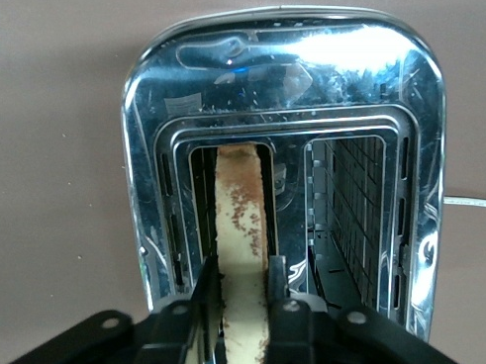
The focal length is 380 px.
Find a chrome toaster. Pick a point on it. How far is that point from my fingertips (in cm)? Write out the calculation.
Where the fingertips would meet: pixel (245, 277), depth ≈ 16.4 cm
Chrome toaster: pixel (335, 89), depth ≈ 16.3 cm
Ahead = object depth - fingertip depth = 16.3 - 16.4 = -0.1 cm
Right of the fingertips ≈ 3.8 cm
Down from the fingertips ≈ -8.0 cm
Straight-line distance = √(ahead² + right² + down²) = √((-0.1)² + 3.8² + (-8.0)²) = 8.9 cm
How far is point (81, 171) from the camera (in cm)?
35.8
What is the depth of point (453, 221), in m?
0.40
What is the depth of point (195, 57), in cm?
15.8
